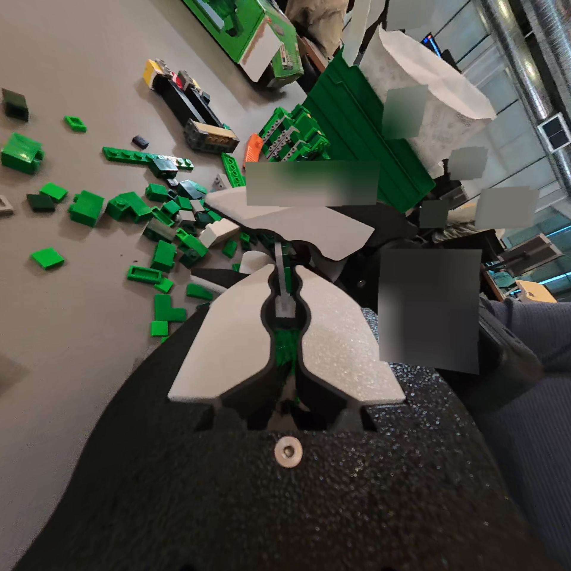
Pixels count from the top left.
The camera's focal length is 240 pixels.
depth from camera for the spot at pixel (168, 57)
Use m. Answer: It's about 0.257 meters away.
Which is at less depth: the spot at pixel (16, 186) or the spot at pixel (330, 92)? Answer: the spot at pixel (16, 186)
how far away is the spot at pixel (1, 504) from the camera in this shot
Use m. Answer: About 0.075 meters from the camera.
how far between the spot at pixel (399, 379) and the spot at pixel (111, 220)
Use m. Answer: I get 0.162 meters.
